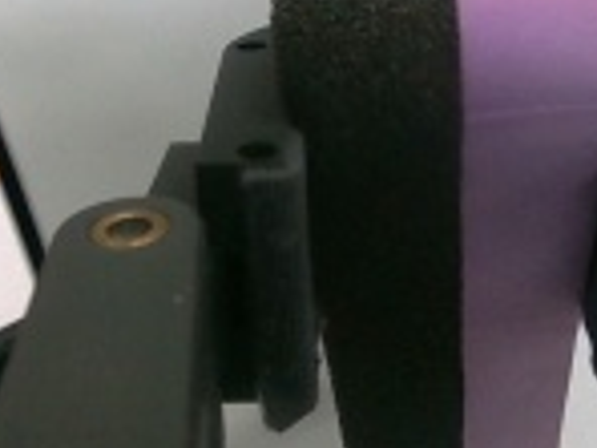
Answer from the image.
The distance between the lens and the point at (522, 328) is 103mm.
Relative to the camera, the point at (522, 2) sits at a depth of 80mm.
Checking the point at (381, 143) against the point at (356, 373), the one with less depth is the point at (381, 143).
